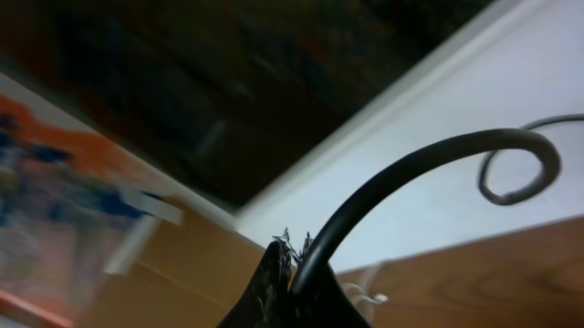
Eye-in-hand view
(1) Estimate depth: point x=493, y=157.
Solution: 0.469 metres
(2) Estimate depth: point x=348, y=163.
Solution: 0.595 metres
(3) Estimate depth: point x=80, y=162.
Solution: 0.890 metres
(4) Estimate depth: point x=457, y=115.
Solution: 0.441 metres
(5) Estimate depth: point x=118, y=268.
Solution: 0.811 metres
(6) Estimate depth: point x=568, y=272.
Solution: 0.461 metres
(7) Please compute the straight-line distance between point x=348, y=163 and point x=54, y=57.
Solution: 1.035 metres
